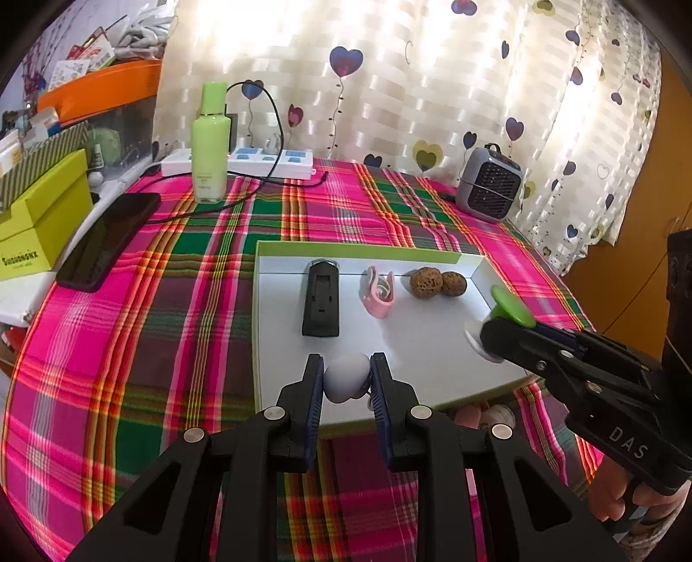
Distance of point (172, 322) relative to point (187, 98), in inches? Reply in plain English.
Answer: 18.8 in or so.
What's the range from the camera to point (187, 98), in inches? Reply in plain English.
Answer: Approximately 13.7 in.
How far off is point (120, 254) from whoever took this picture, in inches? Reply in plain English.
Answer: That's 7.8 in.
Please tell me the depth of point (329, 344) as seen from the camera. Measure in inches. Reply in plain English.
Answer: Roughly 7.5 in.
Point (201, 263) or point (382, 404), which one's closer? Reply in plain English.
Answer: That's point (382, 404).
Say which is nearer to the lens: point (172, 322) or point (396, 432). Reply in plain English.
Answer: Looks like point (396, 432).
